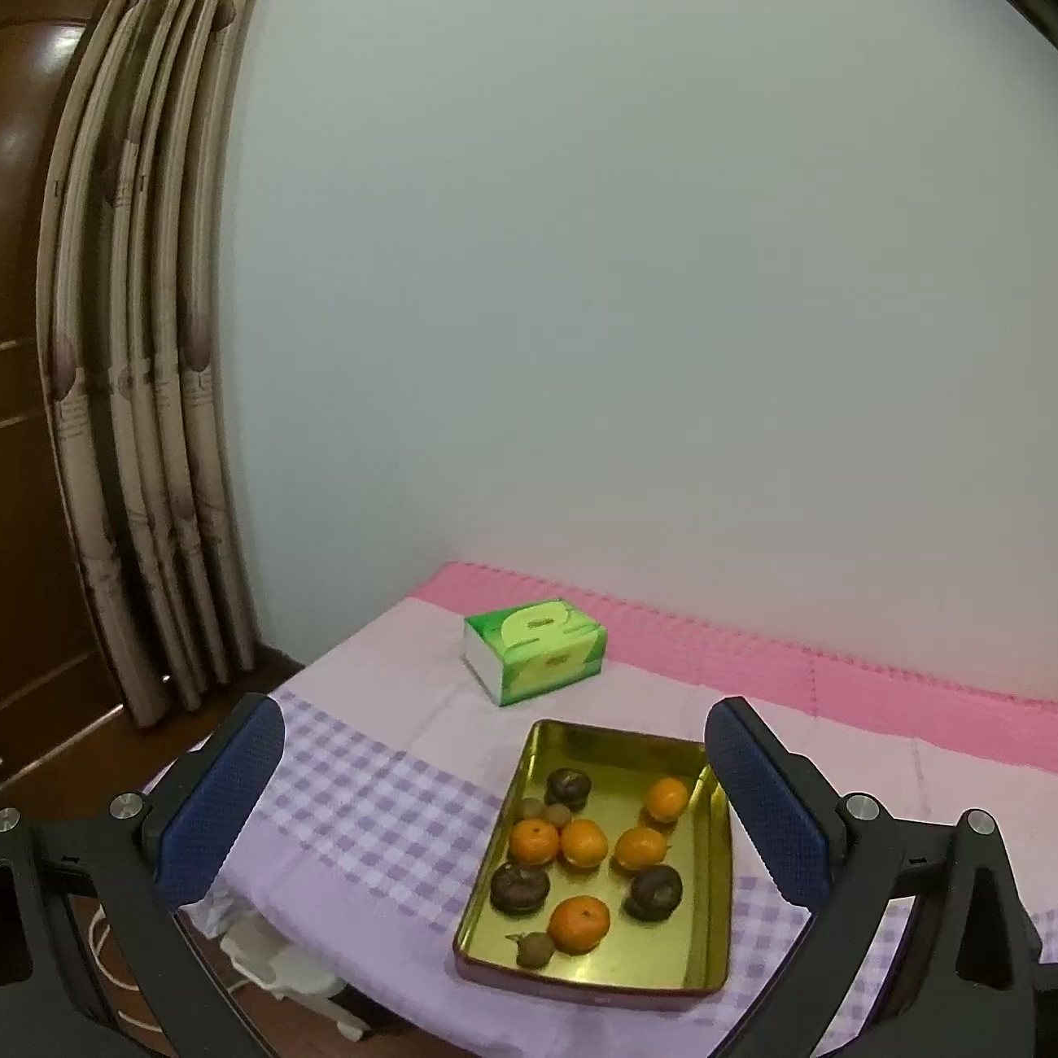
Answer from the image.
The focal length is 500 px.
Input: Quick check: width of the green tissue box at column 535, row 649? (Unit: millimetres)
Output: 103 millimetres
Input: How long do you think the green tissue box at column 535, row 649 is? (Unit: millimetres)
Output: 160 millimetres
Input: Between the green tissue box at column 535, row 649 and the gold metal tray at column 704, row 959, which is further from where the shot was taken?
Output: the green tissue box
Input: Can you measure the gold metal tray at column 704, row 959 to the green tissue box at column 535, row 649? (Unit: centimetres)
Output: 34.6 centimetres
